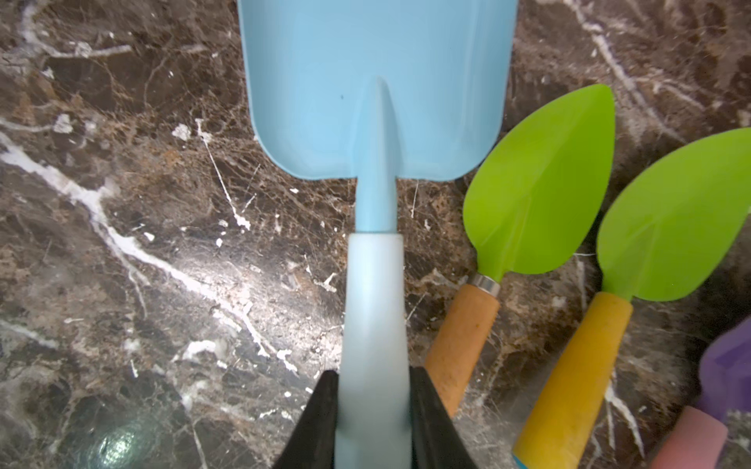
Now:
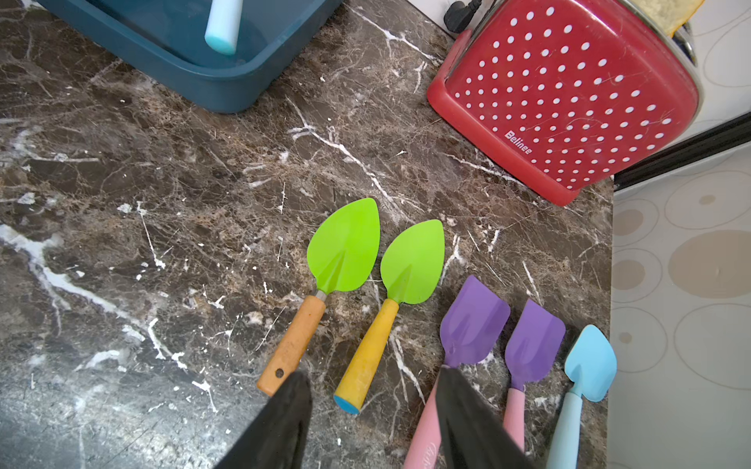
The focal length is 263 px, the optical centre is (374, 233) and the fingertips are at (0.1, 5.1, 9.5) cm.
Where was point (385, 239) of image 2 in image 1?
[613, 174]
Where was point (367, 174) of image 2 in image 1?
[584, 28]
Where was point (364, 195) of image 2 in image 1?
[574, 78]
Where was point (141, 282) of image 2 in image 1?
[224, 250]
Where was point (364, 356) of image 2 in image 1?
[572, 404]
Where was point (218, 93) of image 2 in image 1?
out of view
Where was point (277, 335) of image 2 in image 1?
[415, 335]
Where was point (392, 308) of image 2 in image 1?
[622, 319]
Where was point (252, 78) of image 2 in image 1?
out of view
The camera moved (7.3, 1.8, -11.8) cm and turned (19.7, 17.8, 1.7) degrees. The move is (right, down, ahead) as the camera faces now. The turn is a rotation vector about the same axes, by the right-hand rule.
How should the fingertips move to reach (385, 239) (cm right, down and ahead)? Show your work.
Same point in image 1: (613, 174)
Lens distortion: small
Without the rotation = (613, 174) rotated by (-19.7, -17.8, -1.7) degrees = (491, 264)
Disparity in x = 491 - 385 = 106 px
Pixels from centre = 491 - 374 = 117 px
Depth = (focal length * move right - pixels from centre * move ahead) / disparity = (263 * 7.3 - 117 * (-11.8)) / 106 = (1919.9 - (-1380.6)) / 106 = 3300.5 / 106 = 31.1 cm
Right of the camera = (x - centre x) * depth / focal length = (385 - 374) * 31.1 / 263 = 1.3 cm
Down from the camera = (y - centre y) * depth / focal length = (239 - 233) * 31.1 / 263 = 0.7 cm
From the fingertips = (right, down, depth) - fingertips = (1.3, 0.7, 31.1) - (0.1, 5.1, 9.5) = (1.2, -4.4, 21.6) cm
Between the fingers? no
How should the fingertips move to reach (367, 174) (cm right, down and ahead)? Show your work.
Same point in image 1: (584, 28)
Lens distortion: small
Without the rotation = (584, 28) rotated by (-19.7, -17.8, -1.7) degrees = (450, 161)
Disparity in x = 450 - 367 = 83 px
Pixels from centre = 450 - 374 = 76 px
Depth = (focal length * move right - pixels from centre * move ahead) / disparity = (263 * 7.3 - 76 * (-11.8)) / 83 = (1919.9 - (-896.8)) / 83 = 2816.7 / 83 = 33.9 cm
Right of the camera: about -0.9 cm
Down from the camera: about -7.1 cm
From the fingertips = (right, down, depth) - fingertips = (-0.9, -7.1, 33.9) - (0.1, 5.1, 9.5) = (-1.0, -12.2, 24.4) cm
Between the fingers? no
